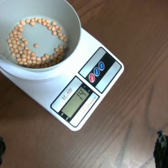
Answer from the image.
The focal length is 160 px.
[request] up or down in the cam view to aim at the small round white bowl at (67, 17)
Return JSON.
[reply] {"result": "up"}
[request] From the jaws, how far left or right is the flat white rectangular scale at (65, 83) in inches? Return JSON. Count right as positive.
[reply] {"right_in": -1.0}
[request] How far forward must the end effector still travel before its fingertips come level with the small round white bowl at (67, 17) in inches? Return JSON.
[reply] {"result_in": 7.5}
